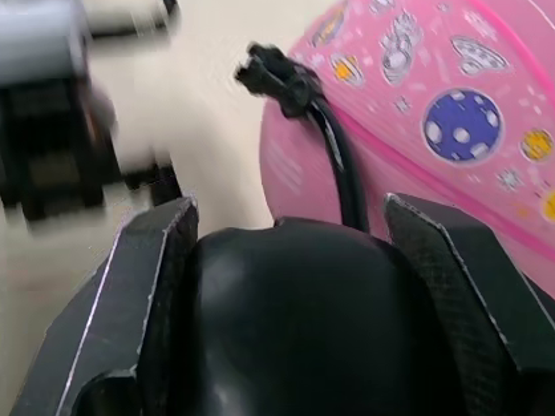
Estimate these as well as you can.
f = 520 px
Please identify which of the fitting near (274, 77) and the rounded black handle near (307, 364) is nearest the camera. The rounded black handle.
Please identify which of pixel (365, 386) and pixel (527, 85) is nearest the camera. Pixel (365, 386).
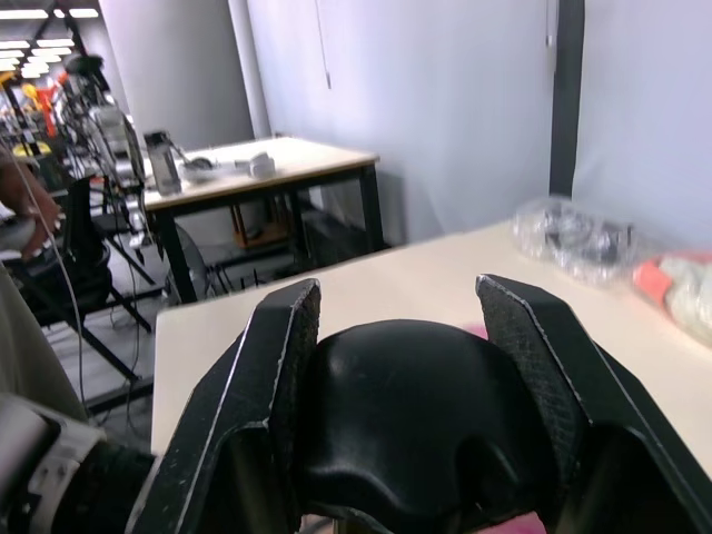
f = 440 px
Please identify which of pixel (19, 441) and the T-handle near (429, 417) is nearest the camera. The T-handle near (429, 417).
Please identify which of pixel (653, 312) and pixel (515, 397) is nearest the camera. Pixel (515, 397).
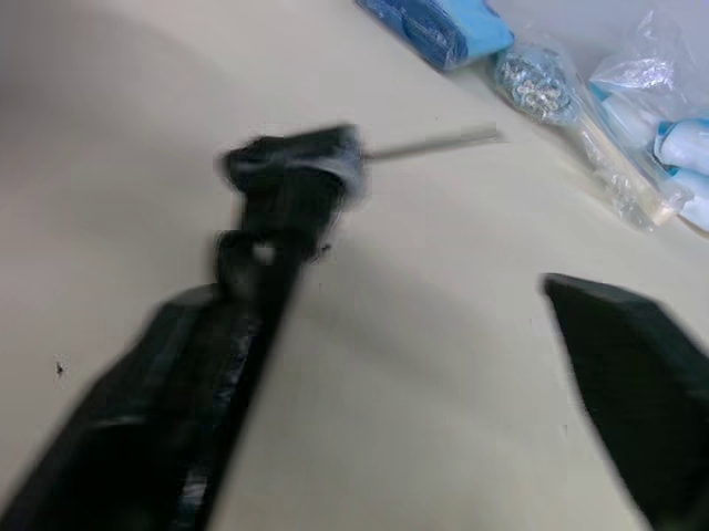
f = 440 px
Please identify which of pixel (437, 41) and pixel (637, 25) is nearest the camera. Pixel (437, 41).
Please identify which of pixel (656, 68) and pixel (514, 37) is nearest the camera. Pixel (514, 37).
